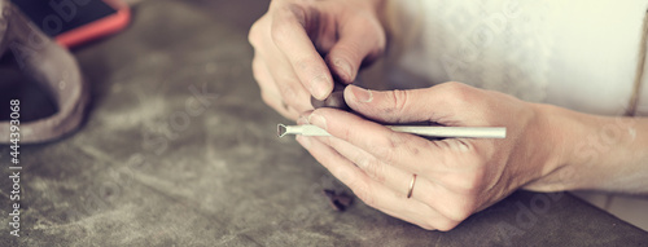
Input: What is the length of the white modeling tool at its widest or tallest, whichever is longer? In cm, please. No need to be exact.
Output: The estimated length of the white modeling tool is 14 centimeters.
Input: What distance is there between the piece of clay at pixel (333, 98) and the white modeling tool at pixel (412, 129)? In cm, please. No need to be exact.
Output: The white modeling tool at pixel (412, 129) lies at a distance from the piece of clay at pixel (333, 98) of about 6 centimeters.
